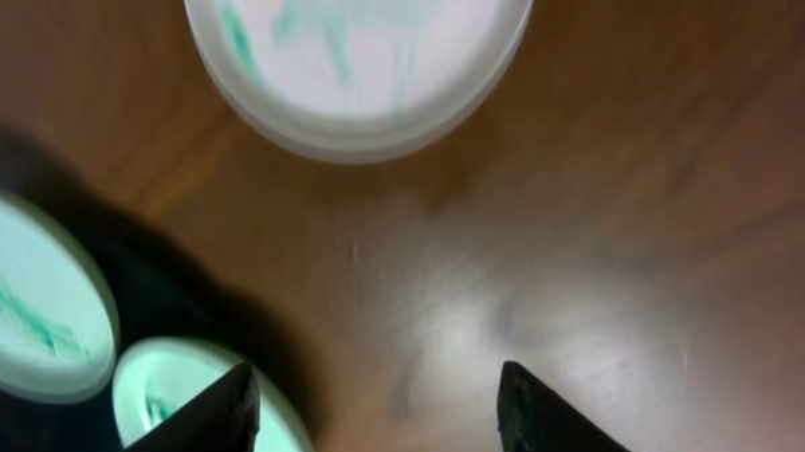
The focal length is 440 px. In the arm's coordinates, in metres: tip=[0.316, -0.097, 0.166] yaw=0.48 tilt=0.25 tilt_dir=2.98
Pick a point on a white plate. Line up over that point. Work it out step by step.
White plate: at (31, 310)
Spot straight below the gripper: (433, 219)
Offset right in the picture ≈ -0.307 m
Offset up in the picture ≈ -0.088 m
Picture right, in the arm's axes = (cos(yaw), sin(yaw)) = (cos(0.48), sin(0.48)) = (0.887, 0.462)
Picture up, in the arm's axes = (-sin(yaw), cos(yaw)) = (-0.462, 0.887)
Move = offset right × picture right + offset up × picture up = -0.307 × (0.887, 0.462) + (-0.088) × (-0.462, 0.887) = (-0.232, -0.220) m
Goal = tip + move = (0.316, -0.097) + (-0.232, -0.220) = (0.084, -0.317) m
Length of the move = √((-0.232)² + (-0.220)²) = 0.320 m
Lined up before the move (within 0.02 m)? 0.320 ≥ 0.02, so no
